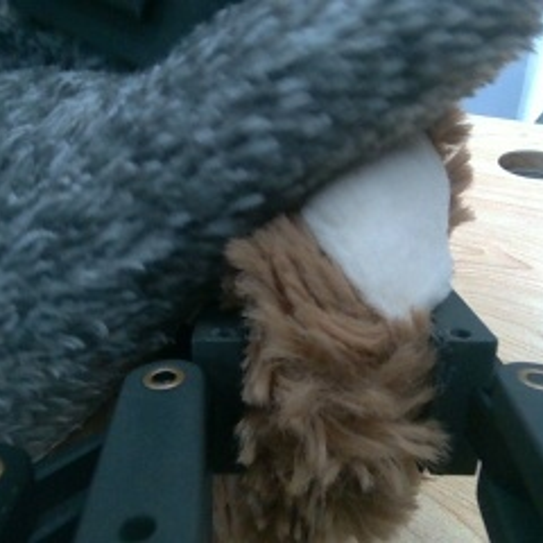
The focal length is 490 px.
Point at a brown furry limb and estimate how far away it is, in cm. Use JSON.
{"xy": [338, 440], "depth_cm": 7.3}
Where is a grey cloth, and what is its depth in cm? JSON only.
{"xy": [35, 184], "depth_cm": 9.8}
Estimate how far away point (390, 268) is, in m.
0.077
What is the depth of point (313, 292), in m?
0.074
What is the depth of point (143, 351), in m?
0.099
